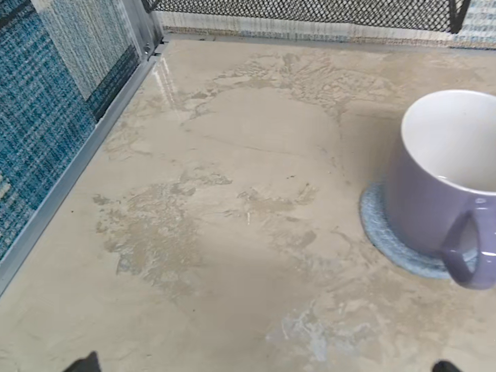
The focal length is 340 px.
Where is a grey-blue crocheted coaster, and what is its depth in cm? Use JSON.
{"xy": [413, 262], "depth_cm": 26.4}
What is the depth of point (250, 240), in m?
0.29
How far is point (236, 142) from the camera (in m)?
0.36
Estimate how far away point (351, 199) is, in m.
0.31
